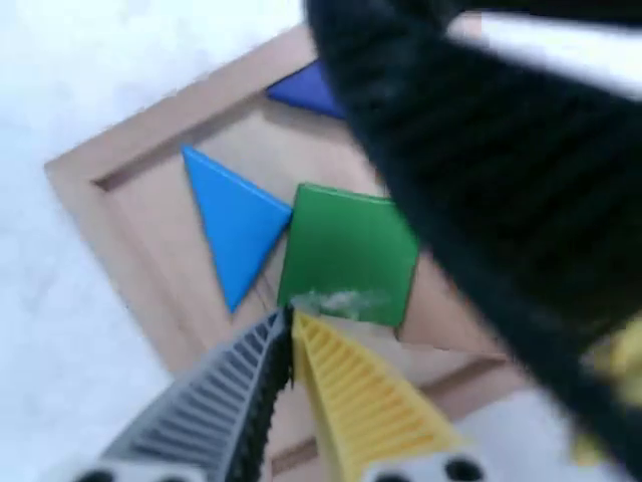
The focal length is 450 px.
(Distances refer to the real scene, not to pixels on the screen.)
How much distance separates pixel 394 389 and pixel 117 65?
11.1cm

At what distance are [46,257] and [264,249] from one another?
6.5cm

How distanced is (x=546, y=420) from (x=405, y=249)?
3.06 inches

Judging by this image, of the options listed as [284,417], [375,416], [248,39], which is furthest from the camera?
[284,417]

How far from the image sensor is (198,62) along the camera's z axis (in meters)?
0.12

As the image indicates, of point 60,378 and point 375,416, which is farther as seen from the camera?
point 60,378

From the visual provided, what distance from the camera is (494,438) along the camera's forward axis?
0.15 m

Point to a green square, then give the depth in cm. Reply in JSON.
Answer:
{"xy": [349, 257], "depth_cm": 13.1}

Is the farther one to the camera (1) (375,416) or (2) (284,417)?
(2) (284,417)

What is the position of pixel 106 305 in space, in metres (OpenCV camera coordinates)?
(-0.065, 0.019, 0.137)

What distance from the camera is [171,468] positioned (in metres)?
0.07

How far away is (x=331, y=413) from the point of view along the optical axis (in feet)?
0.29

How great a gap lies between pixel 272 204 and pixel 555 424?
118mm

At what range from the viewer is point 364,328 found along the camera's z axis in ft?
0.46

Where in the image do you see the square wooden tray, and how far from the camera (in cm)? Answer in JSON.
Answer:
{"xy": [99, 173], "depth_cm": 12.4}

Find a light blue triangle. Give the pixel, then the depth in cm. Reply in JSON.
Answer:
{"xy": [236, 224], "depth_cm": 12.9}

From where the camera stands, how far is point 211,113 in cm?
12.0

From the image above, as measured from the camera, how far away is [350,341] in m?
0.11

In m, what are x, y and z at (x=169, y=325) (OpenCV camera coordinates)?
(-0.045, 0.025, 0.136)

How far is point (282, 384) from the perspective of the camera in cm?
10.9
